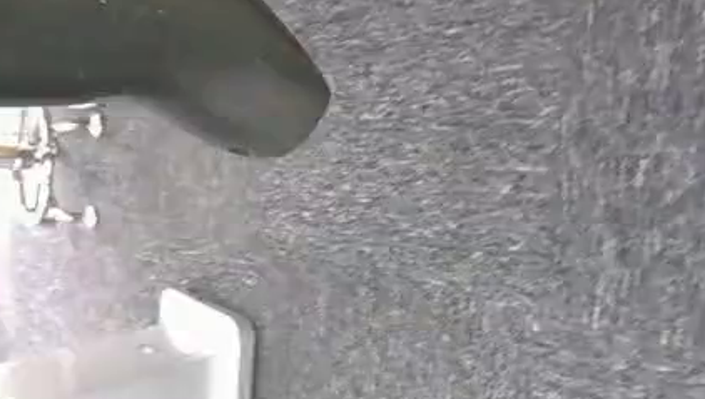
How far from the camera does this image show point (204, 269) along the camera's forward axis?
99.6cm

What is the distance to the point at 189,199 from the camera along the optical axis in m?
1.024

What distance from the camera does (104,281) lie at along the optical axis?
1238 mm

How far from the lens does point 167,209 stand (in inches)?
42.02

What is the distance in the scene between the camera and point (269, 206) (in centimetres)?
89.0
